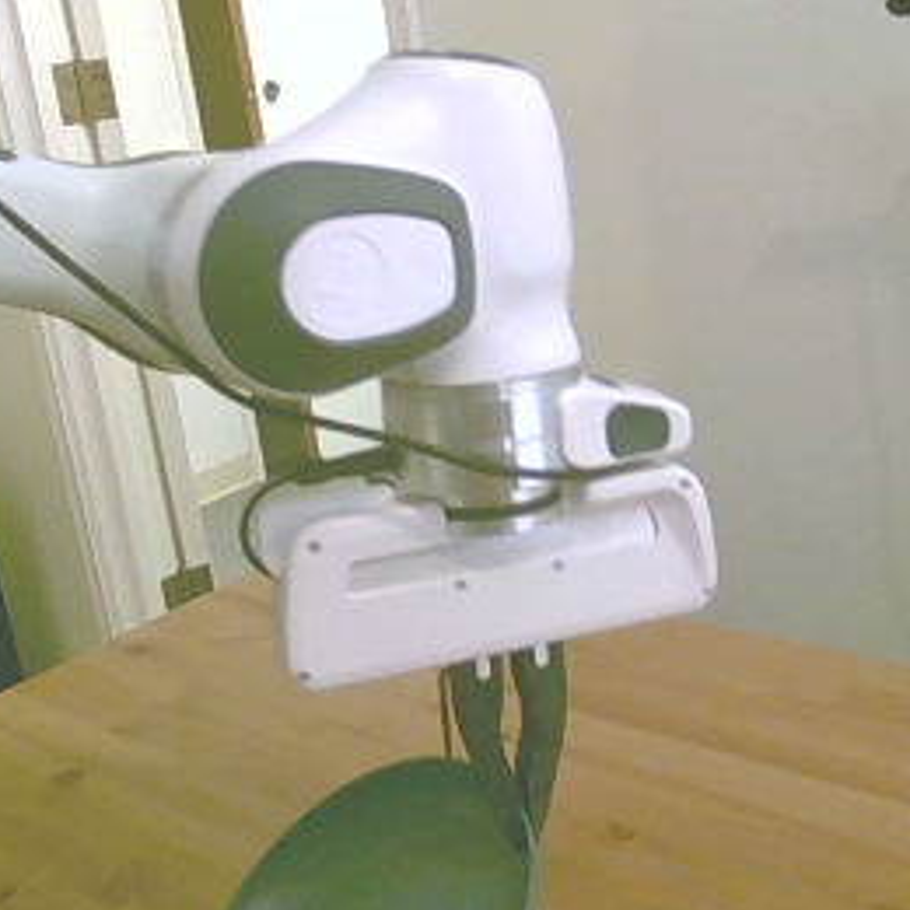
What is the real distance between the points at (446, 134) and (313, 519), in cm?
16.6
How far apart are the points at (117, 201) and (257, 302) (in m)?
0.12
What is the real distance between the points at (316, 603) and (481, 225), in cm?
17.1
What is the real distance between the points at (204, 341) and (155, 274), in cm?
4.2
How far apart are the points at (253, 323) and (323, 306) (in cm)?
2.6
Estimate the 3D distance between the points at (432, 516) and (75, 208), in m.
0.20
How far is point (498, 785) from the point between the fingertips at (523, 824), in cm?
3.2
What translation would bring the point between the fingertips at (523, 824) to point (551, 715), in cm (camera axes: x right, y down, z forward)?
1.3, -5.4, -1.6
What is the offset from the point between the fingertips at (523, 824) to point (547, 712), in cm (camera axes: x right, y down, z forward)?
1.1, -5.6, -1.7
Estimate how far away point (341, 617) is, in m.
0.57
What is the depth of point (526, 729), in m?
0.62
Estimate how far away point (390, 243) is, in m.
0.50
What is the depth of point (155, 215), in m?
0.54
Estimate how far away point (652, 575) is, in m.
0.62
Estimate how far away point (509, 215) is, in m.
0.54
